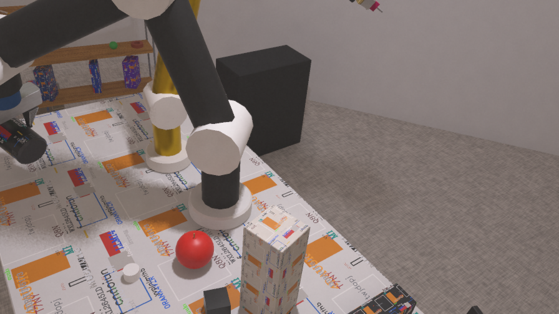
What's the length of the vector from the cube seen at 216,301 to the box seen at 272,262?
a: 4.8 cm
b: 8.4 cm
c: 14.8 cm
-> c
What's the length of the vector from the surface at 184,137 to the cap seen at 131,273?
a: 68.2 cm
b: 45.2 cm
c: 29.9 cm
-> b
What's the length of the vector from the surface at 478,51 to the surface at 249,263?
a: 349.8 cm
b: 241.1 cm
-> b
What's the length of the vector from the surface at 140,82 to the surface at 180,141?
a: 83.8 cm
b: 170.5 cm
c: 41.2 cm
-> b
What's the length of the vector from the surface at 148,132 to the surface at 429,201?
a: 1368.3 cm
b: 678.1 cm
c: 166.5 cm
d: 336.0 cm
-> c
